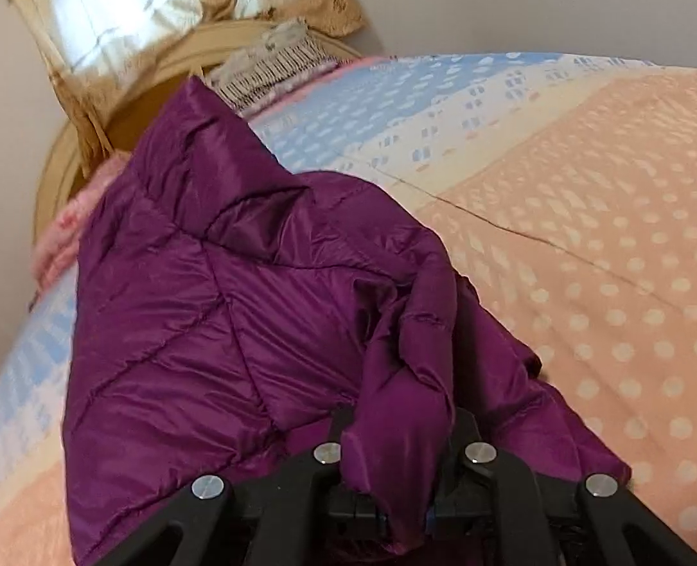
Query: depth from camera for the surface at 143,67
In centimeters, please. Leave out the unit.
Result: 132.3
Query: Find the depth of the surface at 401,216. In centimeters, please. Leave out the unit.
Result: 16.5
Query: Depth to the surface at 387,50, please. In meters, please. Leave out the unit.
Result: 1.661
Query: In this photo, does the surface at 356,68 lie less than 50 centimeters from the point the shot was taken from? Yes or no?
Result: No.
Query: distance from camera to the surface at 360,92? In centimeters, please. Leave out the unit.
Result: 77.4
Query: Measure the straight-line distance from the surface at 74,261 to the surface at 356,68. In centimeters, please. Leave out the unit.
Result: 113.5
